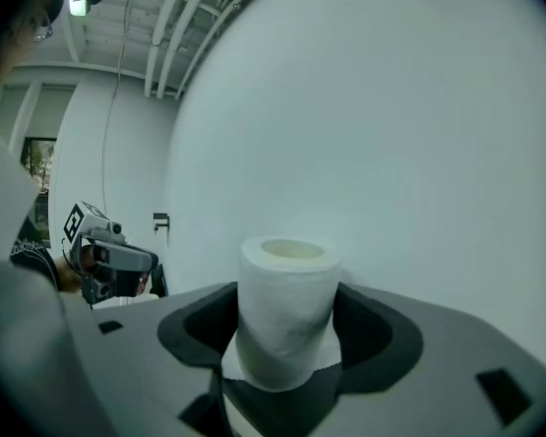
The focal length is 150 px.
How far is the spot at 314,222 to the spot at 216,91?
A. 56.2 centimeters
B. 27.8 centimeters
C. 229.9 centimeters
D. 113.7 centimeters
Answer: A
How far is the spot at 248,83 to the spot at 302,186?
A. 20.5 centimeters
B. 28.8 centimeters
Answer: B
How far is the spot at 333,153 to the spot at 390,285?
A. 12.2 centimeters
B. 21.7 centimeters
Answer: A
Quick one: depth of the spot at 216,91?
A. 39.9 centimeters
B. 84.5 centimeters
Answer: A
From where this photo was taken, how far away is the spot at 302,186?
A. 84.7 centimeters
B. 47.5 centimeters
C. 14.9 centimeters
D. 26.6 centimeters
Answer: C
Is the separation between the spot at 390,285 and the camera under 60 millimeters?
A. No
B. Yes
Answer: A
